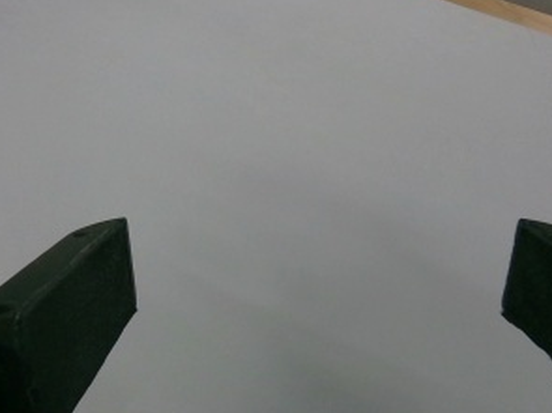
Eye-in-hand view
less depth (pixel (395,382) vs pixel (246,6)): Pixel (395,382).
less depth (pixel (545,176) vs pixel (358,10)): Pixel (545,176).
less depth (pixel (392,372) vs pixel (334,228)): Pixel (392,372).
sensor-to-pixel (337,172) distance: 0.21 m.
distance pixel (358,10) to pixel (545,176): 0.18 m.
